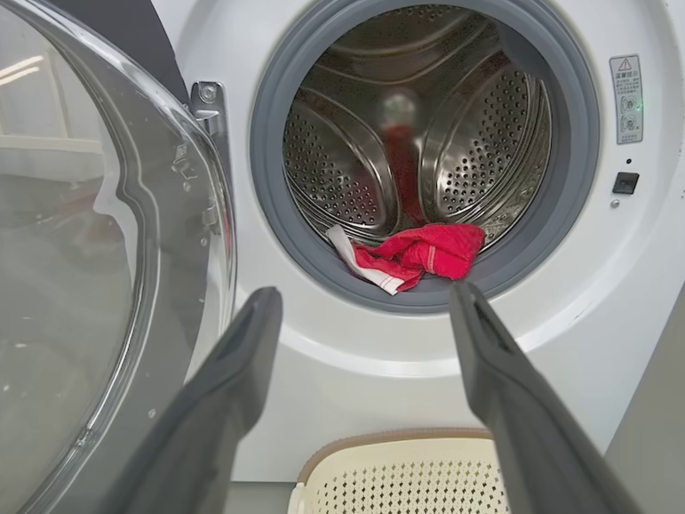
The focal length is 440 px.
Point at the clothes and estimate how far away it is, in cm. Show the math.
Pixel: (414, 252)
Opposite edges: (344, 261), (474, 257)
Span in pixels = sqrt((474 - 344)**2 + (261 - 257)**2) = 130 px
True span ~ 14.2 cm
Distance = focal length * true span / span in pixels = 440 * 14.2 / 130 = 48.1 cm
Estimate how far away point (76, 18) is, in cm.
20.7
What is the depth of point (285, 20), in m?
0.34
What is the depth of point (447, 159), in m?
0.71
